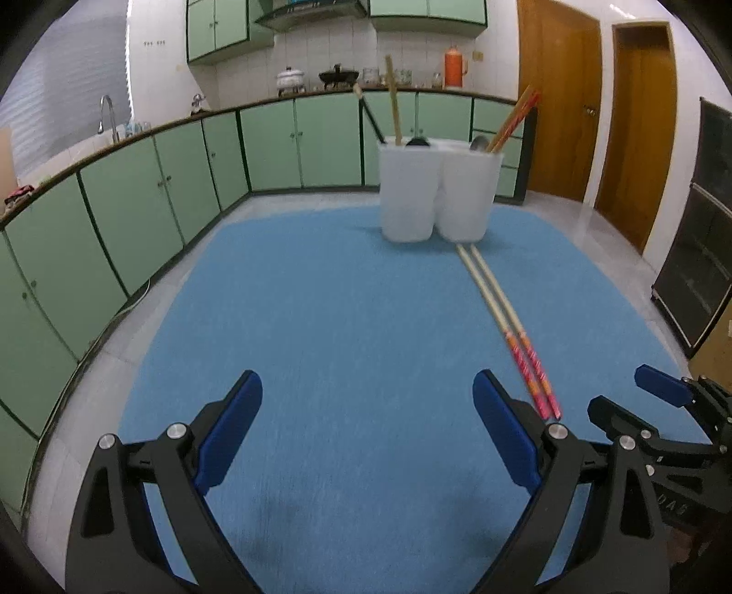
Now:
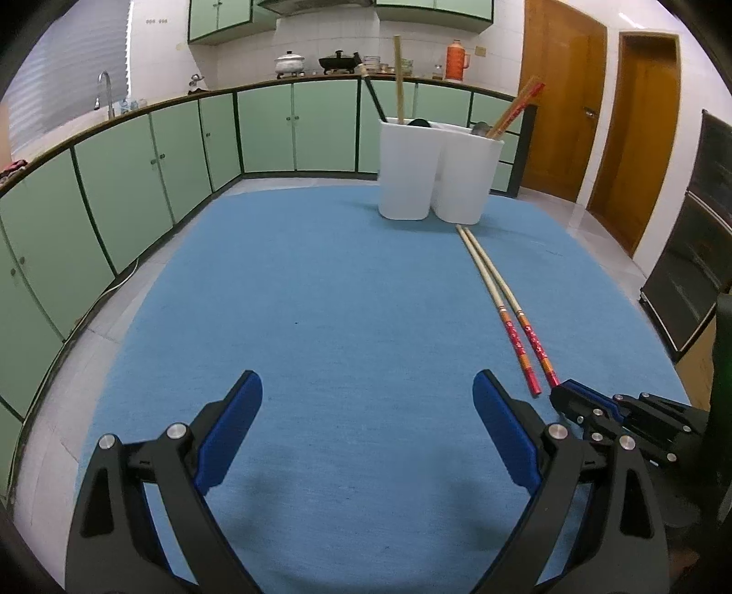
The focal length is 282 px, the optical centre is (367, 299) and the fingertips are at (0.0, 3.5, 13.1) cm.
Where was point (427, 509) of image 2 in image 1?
[429, 522]
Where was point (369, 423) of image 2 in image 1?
[372, 441]
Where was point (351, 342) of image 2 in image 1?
[355, 362]
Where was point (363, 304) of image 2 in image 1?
[367, 327]
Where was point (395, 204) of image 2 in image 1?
[397, 226]
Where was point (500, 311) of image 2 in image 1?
[501, 330]
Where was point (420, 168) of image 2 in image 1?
[420, 190]
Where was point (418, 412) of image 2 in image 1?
[420, 429]
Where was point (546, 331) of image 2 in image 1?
[545, 346]
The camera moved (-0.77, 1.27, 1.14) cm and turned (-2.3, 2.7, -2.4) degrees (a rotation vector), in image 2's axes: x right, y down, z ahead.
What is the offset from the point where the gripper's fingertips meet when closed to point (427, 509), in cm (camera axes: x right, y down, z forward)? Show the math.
Match in image 1: (429, 522)
Lens distortion: noticeable, but triangulation still works here
Corrected for the turn = (429, 522) rotated by (2.3, -2.7, 2.4) degrees = (405, 504)
Parallax in x = 405 - 427 = -22 px
Pixels from centre = 405 - 367 = 38 px
Depth = (focal length × move right - pixels from centre × move ahead) / parallax = (282 × (-0.77) - 38 × 1.14) / (-22) = (-217.14 - 43.32) / (-22) = -260.46 / (-22) = 11.8 cm
Right of the camera ≈ 3.2 cm
Down from the camera ≈ 11.3 cm
From the fingertips = (right, down, depth) - fingertips = (3.2, 11.3, 11.8) - (0.0, 3.5, 13.1) = (3.2, 7.8, -1.3) cm
Between the fingers? no
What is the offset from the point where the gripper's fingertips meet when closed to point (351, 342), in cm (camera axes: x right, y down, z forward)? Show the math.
Match in image 1: (355, 362)
Lens distortion: too large to triangulate
Estimated depth ≈ 20.2 cm
Right of the camera = (x - centre x) × depth / focal length = (351 - 367) × 20.2 / 282 = -1.1 cm
Down from the camera = (y - centre y) × depth / focal length = (342 - 299) × 20.2 / 282 = 3.1 cm
From the fingertips = (right, down, depth) - fingertips = (-1.1, 3.1, 20.2) - (0.0, 3.5, 13.1) = (-1.1, -0.4, 7.1) cm
Between the fingers? no
